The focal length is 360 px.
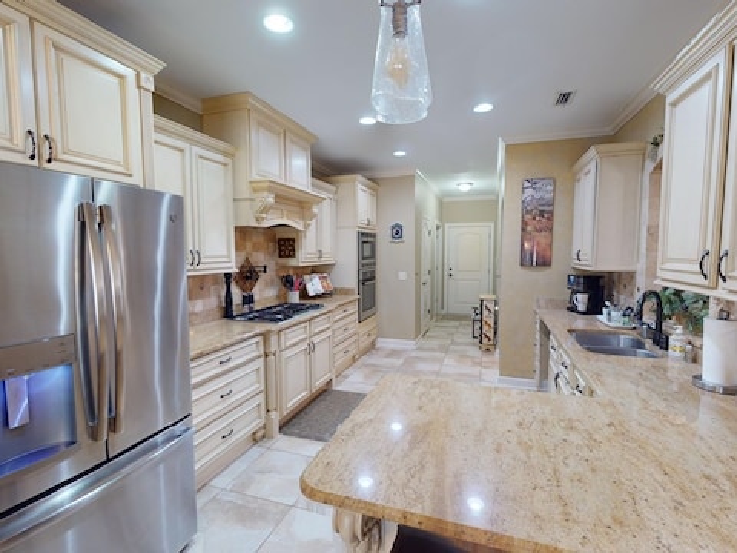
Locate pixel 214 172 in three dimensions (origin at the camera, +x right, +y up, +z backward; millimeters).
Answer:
(-1158, 781, -2727)

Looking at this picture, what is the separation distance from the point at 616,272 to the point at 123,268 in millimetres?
3693

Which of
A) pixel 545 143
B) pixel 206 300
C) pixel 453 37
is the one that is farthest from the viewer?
pixel 545 143

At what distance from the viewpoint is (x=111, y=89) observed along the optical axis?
5.54ft

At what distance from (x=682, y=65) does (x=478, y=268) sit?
6.80 meters

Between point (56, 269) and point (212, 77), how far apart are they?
1.85 meters

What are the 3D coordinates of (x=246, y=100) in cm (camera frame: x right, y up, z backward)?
(-94, 135, -278)

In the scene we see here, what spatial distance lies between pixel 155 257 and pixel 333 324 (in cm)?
257

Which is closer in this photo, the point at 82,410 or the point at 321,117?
the point at 82,410

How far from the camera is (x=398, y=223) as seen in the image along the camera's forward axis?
544 centimetres

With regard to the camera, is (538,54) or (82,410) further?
(538,54)

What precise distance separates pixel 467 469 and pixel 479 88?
8.55ft

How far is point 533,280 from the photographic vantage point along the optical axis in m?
3.92

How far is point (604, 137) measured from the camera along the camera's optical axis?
359 centimetres

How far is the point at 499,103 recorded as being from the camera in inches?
116

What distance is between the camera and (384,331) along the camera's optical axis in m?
5.61

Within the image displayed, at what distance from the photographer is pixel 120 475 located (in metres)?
1.45

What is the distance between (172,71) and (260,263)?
181 centimetres

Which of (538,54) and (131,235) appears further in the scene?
(538,54)

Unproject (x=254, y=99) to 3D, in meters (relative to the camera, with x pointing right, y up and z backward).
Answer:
(-0.89, 1.38, -2.82)

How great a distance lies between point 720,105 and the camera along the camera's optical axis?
1240 millimetres

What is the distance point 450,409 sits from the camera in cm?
129

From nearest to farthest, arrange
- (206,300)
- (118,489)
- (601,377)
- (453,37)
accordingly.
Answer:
(118,489)
(601,377)
(453,37)
(206,300)
